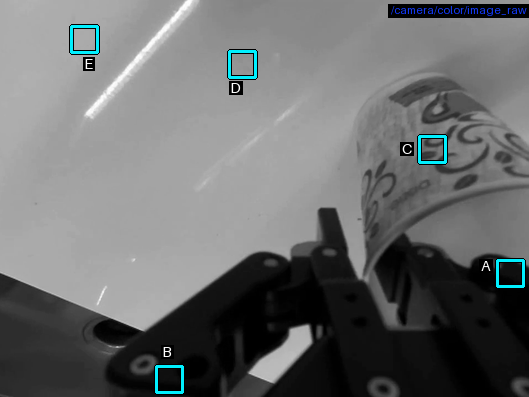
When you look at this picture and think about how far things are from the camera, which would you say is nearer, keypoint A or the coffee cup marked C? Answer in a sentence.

Weighing keypoint A against the coffee cup marked C for camera distance, the nearer is keypoint A.

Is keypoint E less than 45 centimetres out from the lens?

yes

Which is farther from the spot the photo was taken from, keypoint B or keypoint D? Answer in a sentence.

Comparing how far keypoint B and keypoint D are from the camera, the farther is keypoint D.

